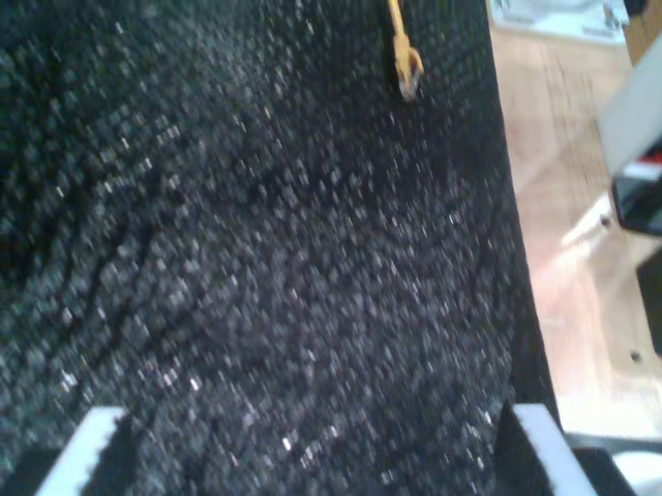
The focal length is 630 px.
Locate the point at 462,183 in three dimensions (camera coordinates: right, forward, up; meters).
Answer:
(0.073, 0.355, 0.039)

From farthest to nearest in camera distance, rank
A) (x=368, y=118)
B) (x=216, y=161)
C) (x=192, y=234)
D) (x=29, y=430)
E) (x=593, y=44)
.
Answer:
(x=593, y=44) > (x=368, y=118) > (x=216, y=161) > (x=192, y=234) > (x=29, y=430)

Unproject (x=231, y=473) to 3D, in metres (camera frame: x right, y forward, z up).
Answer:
(-0.039, 0.246, -0.086)

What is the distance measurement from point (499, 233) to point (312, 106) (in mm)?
126

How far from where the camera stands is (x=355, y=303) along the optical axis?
296 mm

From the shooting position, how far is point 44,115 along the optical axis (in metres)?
0.320

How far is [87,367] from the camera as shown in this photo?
258mm

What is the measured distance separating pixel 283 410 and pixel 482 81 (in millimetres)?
255

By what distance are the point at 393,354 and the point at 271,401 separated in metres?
0.059

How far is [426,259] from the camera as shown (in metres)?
0.319

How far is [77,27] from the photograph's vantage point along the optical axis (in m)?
0.352

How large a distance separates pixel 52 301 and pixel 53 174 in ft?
0.225

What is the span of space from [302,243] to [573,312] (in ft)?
0.721

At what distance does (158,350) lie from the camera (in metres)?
0.265

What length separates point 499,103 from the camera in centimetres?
40.2

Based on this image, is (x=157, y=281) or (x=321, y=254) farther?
(x=321, y=254)

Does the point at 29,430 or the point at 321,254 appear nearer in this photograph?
the point at 29,430

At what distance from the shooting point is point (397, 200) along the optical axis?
1.109 feet

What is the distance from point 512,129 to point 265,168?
251mm

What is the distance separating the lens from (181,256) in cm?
29.4

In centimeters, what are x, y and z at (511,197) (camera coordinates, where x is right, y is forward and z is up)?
(10.2, 36.1, 3.1)

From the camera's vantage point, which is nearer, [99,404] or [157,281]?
[99,404]

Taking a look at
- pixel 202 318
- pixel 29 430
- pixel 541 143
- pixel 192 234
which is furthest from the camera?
pixel 541 143
